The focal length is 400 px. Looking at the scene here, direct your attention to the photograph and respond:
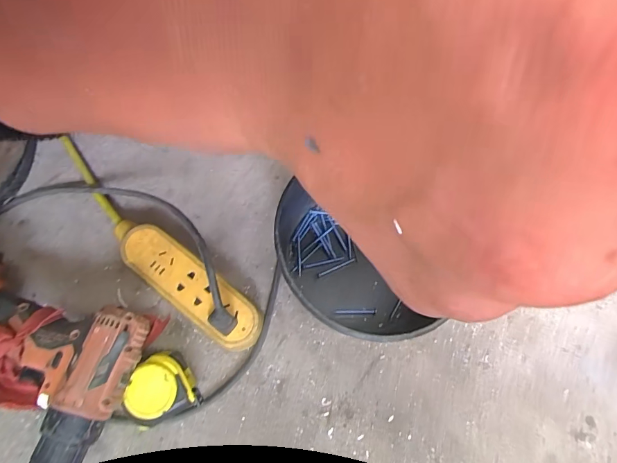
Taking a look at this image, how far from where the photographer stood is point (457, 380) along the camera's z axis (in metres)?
0.420

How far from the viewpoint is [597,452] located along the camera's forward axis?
1.314ft

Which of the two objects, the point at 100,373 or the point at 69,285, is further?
the point at 69,285

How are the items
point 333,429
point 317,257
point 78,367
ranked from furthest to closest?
point 317,257, point 333,429, point 78,367

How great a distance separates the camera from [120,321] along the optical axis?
34.6cm

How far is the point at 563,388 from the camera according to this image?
420 millimetres

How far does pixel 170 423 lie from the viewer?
38.9cm

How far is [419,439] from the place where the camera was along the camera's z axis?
40.0cm

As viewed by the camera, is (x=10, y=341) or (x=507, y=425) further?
(x=507, y=425)

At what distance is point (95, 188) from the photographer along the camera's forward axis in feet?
1.453

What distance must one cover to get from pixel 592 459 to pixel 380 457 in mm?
212

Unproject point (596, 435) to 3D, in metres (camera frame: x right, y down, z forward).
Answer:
(0.292, 0.207, 0.405)

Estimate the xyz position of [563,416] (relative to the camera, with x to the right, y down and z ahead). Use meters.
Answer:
(0.263, 0.191, 0.412)

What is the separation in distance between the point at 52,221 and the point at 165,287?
160 mm

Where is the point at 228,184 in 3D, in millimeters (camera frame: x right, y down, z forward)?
(-95, -55, 473)

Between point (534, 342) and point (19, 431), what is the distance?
53.2 cm

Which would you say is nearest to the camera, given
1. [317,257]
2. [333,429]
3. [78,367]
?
[78,367]

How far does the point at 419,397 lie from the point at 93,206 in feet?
1.353

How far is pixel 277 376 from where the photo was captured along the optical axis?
413 mm

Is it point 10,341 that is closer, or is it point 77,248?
point 10,341

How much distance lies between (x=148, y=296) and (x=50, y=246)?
4.60 inches

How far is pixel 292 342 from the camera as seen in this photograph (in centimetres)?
42.5

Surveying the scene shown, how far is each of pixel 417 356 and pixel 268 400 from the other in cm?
16.2
